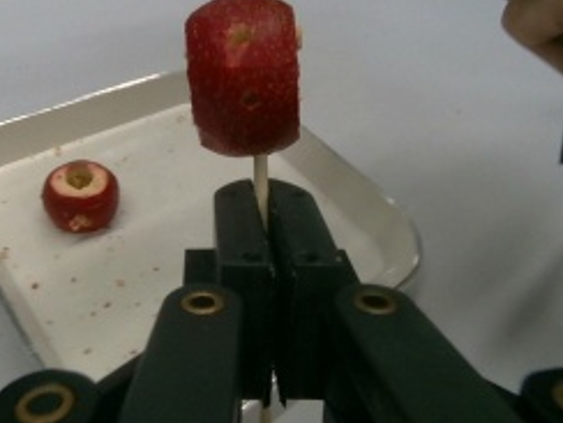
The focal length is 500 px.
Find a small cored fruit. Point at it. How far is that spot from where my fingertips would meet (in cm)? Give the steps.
Where the fingertips would meet: pixel (250, 227), depth ≈ 11.4 cm
Small cored fruit: pixel (79, 190), depth ≈ 18.8 cm
Forward = object depth − fingertip depth = 18.8 − 11.4 = 7.4 cm
Right of the fingertips ≈ -5.8 cm
Down from the fingertips ≈ -0.9 cm
Distance = √(forward² + right² + down²) = √(7.4² + (-5.8)² + (-0.9)²) = 9.4 cm
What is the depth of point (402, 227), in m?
0.20
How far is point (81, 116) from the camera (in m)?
0.23
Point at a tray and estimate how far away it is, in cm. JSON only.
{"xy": [84, 285], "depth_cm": 18.1}
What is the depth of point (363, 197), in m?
0.22
